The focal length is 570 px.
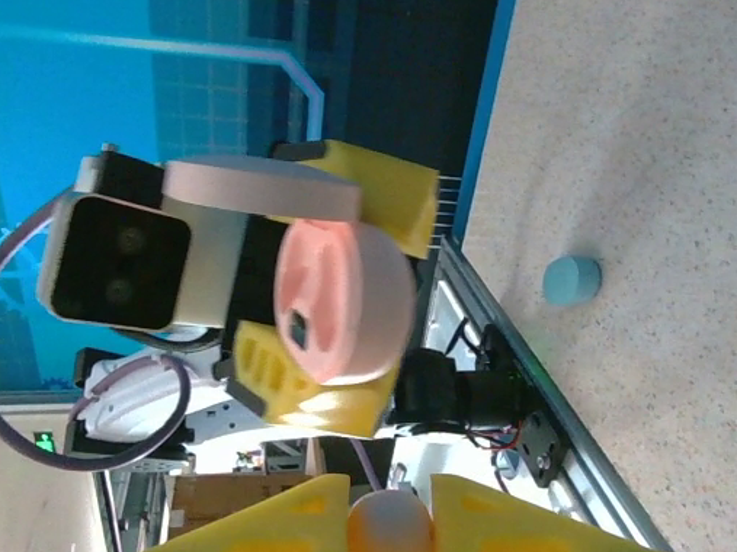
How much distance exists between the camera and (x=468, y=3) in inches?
28.06

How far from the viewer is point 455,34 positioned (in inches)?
28.68

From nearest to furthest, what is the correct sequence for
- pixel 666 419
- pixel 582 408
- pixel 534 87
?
pixel 666 419 → pixel 582 408 → pixel 534 87

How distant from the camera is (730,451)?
0.338 meters

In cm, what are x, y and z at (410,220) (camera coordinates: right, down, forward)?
(1.1, -1.5, 15.5)

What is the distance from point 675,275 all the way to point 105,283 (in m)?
0.363

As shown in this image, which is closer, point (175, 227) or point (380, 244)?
point (380, 244)

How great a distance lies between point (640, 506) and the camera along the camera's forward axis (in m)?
0.418

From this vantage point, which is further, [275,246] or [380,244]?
[275,246]

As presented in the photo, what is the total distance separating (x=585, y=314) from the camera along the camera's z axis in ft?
1.622

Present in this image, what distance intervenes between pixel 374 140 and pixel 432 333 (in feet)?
1.038

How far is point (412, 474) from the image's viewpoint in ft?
3.201

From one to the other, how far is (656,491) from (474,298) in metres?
0.361

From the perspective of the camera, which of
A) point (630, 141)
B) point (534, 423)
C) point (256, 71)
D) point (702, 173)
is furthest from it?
point (256, 71)

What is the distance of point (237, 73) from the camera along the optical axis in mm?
707

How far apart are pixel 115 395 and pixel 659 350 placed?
1.347 ft

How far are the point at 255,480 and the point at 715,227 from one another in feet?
7.327

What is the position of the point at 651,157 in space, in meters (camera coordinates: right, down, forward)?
(0.211, -0.088, 0.418)

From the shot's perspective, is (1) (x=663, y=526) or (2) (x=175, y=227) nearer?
(2) (x=175, y=227)

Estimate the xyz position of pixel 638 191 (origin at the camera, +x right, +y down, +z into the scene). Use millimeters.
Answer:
(208, -65, 431)

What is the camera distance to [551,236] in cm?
55.4

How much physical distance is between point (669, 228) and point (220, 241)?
1.069 feet

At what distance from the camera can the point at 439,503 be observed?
7.7 centimetres
